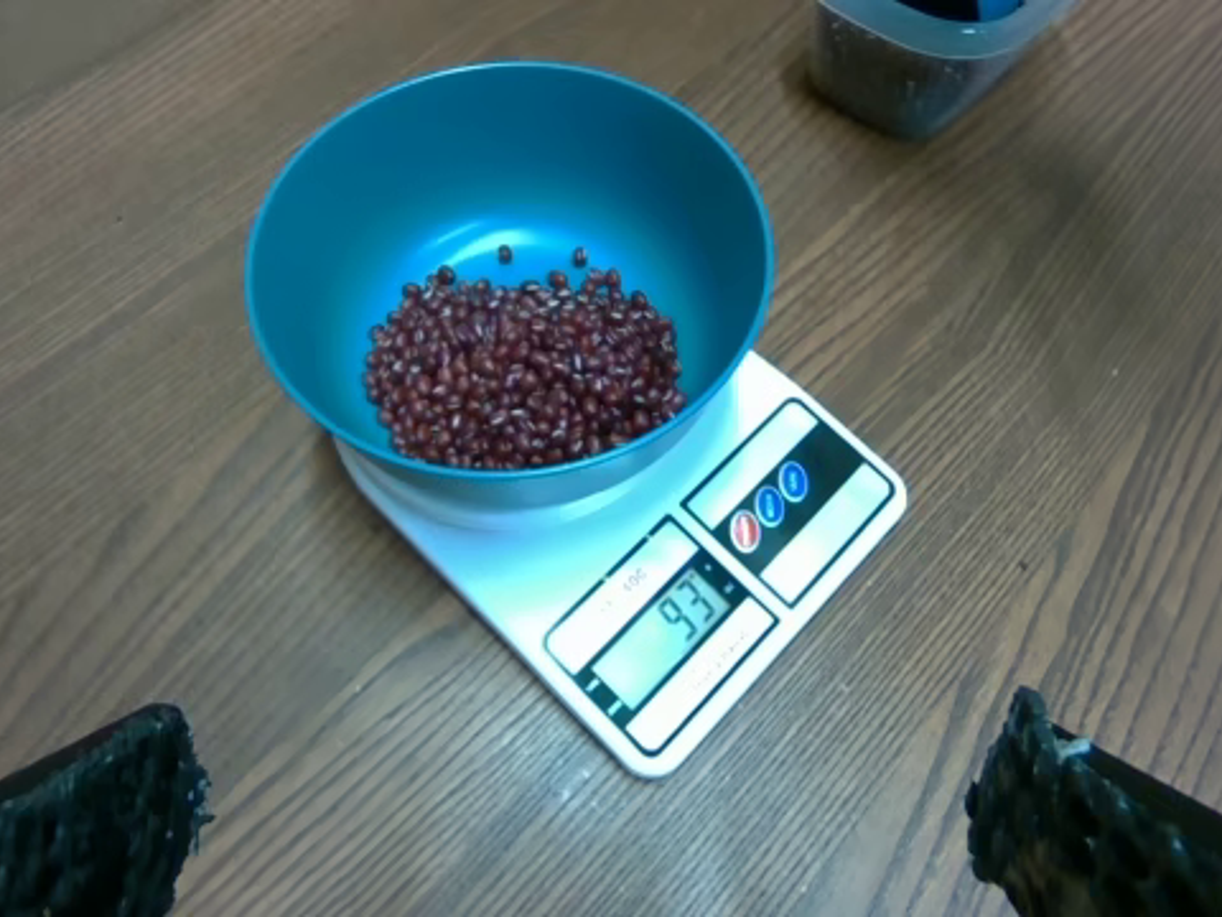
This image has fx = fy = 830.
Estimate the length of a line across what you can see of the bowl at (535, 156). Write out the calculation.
Physical size ~ 16.4 cm
Edges: (357, 446), (661, 92)
Size in the image = sqrt((661 - 357)**2 + (446 - 92)**2) = 467 px
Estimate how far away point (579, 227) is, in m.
0.341
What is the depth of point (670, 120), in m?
0.293
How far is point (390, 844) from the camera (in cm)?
27.5
